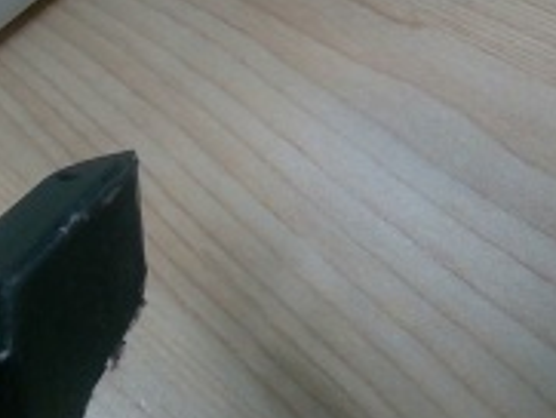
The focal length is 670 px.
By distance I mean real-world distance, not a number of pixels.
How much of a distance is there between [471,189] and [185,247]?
2.32 inches

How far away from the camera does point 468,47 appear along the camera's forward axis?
14.8 cm

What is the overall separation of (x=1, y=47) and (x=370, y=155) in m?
0.109

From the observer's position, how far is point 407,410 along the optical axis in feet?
0.371

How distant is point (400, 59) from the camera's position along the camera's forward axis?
0.494 ft

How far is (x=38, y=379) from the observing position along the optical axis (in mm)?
73

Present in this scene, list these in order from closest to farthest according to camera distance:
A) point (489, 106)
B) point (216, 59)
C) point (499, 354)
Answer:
1. point (499, 354)
2. point (489, 106)
3. point (216, 59)

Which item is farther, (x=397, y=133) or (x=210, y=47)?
(x=210, y=47)

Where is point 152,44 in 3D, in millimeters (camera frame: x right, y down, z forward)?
(-32, -42, 172)

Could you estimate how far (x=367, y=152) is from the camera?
0.461ft

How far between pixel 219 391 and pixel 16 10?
11.8cm

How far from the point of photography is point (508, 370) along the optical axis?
0.367ft

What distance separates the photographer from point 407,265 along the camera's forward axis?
4.94 inches

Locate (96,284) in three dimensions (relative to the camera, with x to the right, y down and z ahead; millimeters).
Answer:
(-22, 9, 85)

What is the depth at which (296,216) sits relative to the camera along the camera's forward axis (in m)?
0.137

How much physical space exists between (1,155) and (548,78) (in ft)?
0.418

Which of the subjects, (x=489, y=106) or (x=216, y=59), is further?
(x=216, y=59)

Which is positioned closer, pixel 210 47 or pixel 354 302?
pixel 354 302

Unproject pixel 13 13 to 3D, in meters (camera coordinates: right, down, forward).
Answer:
(-0.070, -0.052, 0.180)

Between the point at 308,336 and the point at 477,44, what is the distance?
0.252 ft

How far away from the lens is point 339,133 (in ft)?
0.474

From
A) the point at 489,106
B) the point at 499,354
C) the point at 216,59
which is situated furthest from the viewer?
the point at 216,59
